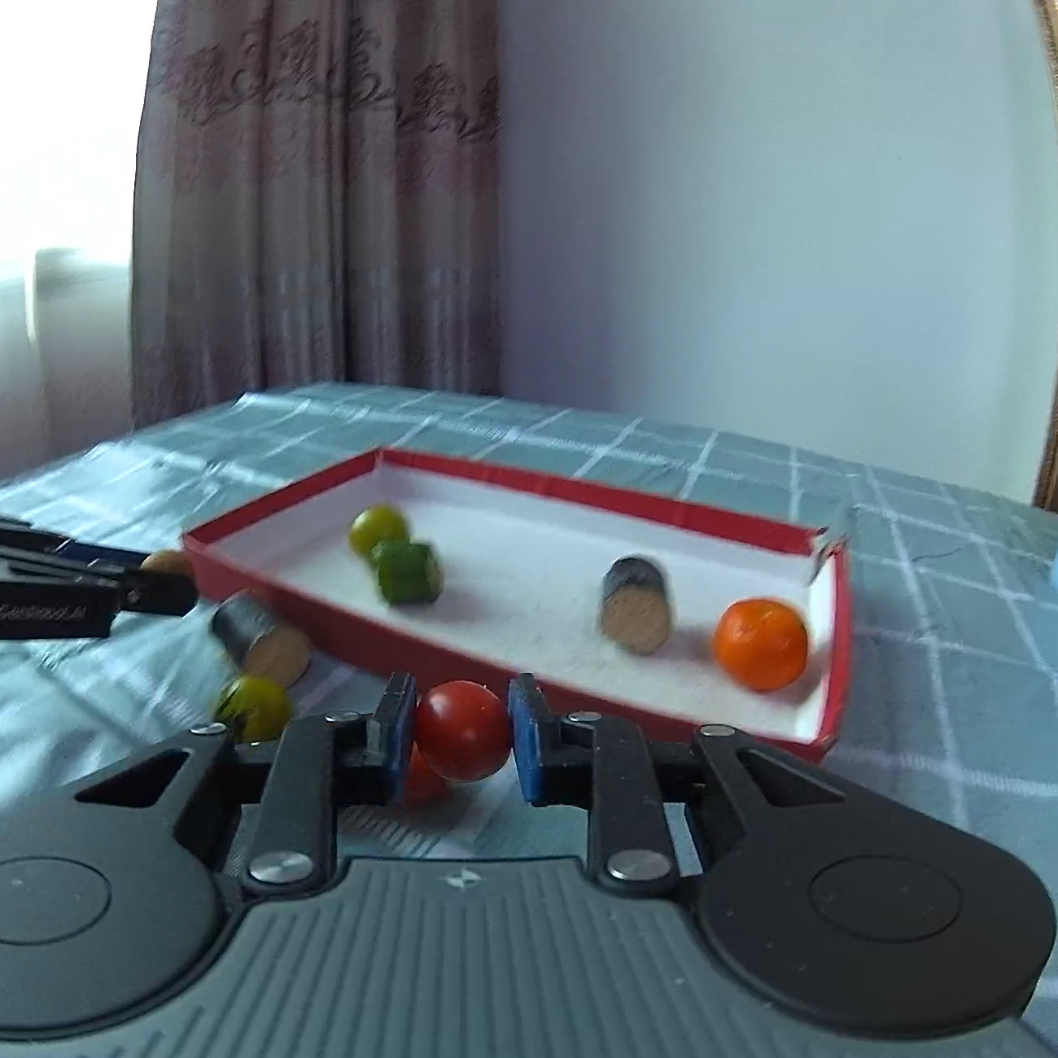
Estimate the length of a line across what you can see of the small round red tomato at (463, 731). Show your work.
Physical size ≈ 2.2 cm
Endpoints: (463, 680), (463, 781)
Size in pixels = 781 - 680 = 101 px
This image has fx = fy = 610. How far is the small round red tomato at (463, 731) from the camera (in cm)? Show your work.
Depth = focal length × physical size / size in pixels = 610 × 2.2 / 101 = 13.3 cm
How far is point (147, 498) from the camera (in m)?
0.456
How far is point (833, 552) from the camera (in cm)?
30.0
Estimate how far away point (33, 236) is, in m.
0.743
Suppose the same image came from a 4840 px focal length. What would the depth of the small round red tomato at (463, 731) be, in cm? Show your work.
Depth = focal length × physical size / size in pixels = 4840 × 2.2 / 101 = 105.4 cm
